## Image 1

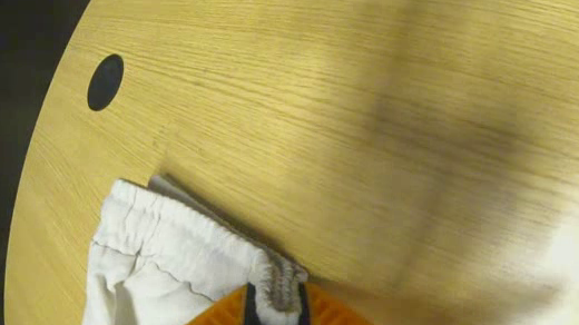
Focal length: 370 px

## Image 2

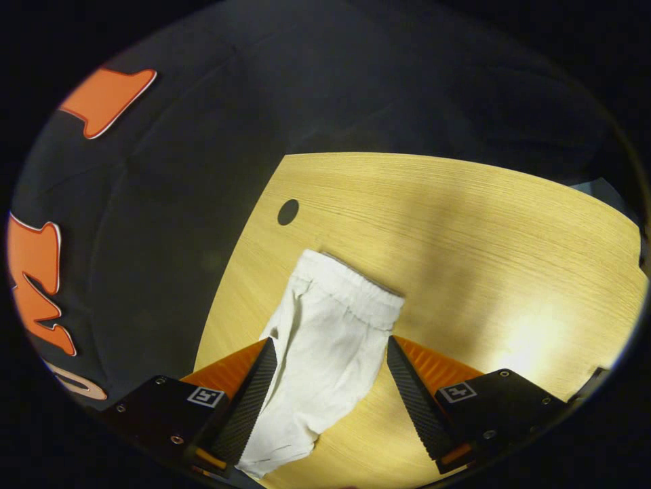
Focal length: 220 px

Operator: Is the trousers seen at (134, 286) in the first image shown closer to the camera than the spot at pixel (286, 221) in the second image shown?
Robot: yep
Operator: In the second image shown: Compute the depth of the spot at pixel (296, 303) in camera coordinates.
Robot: 27.9 centimetres
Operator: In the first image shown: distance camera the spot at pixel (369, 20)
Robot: 16.9 centimetres
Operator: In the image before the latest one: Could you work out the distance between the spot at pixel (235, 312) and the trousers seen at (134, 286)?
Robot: 9.1 centimetres
